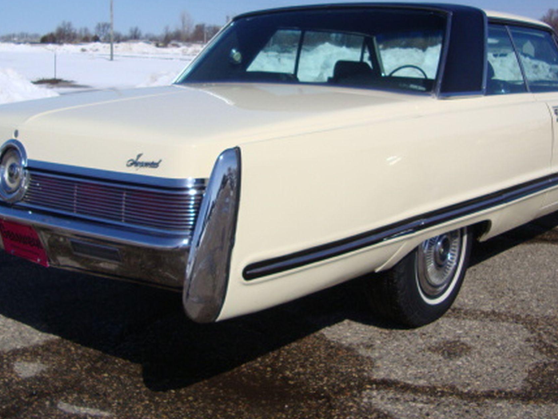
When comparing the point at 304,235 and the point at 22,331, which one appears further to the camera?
the point at 22,331

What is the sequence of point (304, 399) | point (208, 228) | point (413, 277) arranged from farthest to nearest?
point (413, 277) → point (304, 399) → point (208, 228)

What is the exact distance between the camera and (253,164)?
249 cm

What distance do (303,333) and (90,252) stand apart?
130 cm

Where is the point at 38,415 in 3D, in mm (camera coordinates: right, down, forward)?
(-873, 747, 2751)

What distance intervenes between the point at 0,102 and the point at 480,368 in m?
13.5

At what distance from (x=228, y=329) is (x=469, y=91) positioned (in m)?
1.68

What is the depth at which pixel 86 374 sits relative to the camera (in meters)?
3.10

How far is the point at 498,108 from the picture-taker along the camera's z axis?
12.6ft

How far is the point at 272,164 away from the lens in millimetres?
2550

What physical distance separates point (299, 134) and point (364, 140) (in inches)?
13.0

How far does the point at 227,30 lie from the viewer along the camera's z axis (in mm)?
4541

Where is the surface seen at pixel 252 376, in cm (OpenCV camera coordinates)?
(-11, 69, 313)

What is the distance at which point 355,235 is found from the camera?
2872 mm

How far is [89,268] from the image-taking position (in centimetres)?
277

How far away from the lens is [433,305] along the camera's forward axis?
368cm

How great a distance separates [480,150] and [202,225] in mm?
1732

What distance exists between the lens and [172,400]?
289cm

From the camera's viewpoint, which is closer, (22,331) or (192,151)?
(192,151)

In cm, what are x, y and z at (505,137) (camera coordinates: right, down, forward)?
(115, -37, 379)

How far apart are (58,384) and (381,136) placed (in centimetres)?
162

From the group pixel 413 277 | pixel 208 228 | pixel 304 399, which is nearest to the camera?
pixel 208 228

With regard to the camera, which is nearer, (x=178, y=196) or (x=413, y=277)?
(x=178, y=196)
